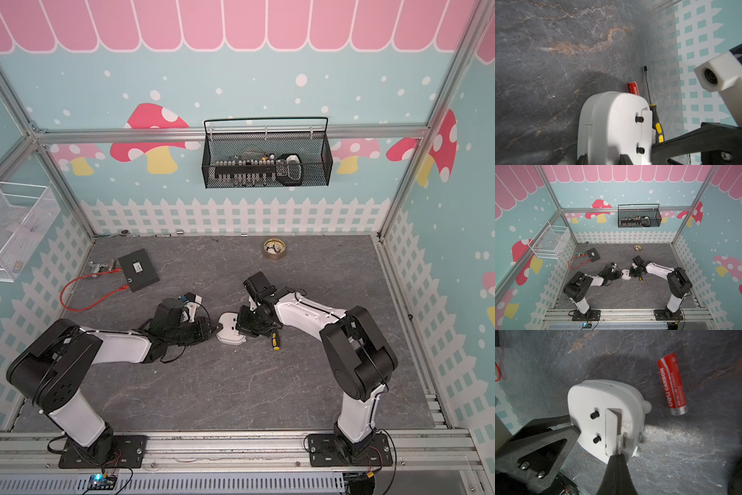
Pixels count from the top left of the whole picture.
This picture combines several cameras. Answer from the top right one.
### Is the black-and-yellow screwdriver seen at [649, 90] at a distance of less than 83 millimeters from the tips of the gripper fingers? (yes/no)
no

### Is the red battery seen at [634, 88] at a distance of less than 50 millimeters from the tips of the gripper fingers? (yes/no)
no

